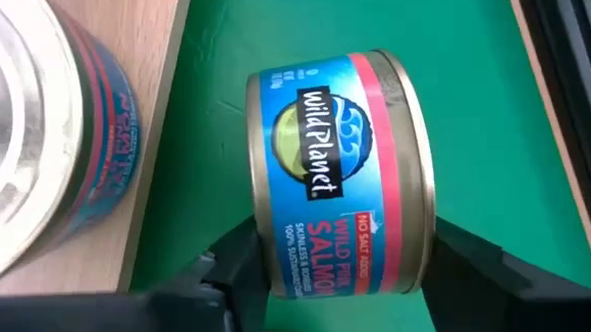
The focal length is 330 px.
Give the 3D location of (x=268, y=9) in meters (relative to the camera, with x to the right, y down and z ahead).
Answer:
(-0.013, -0.075, 0.160)

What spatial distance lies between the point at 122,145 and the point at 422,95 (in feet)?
0.451

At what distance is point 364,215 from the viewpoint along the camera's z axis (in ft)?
0.264

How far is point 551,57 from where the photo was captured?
6.57 inches

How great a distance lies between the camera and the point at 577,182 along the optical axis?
0.174 m

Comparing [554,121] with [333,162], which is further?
[554,121]

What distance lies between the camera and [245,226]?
91mm

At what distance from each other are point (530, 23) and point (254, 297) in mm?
190

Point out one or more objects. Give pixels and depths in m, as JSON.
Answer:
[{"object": "red-labelled tin", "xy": [43, 140], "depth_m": 0.069}]

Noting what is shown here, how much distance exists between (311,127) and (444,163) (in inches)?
4.48

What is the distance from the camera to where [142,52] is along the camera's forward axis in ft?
0.369

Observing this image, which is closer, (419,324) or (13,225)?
(13,225)

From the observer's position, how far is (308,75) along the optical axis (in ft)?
0.303

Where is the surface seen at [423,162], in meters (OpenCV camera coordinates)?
(0.031, -0.001, 0.080)

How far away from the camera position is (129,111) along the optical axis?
10.0 cm

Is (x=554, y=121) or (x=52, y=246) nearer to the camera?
(x=52, y=246)

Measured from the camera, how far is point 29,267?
111mm
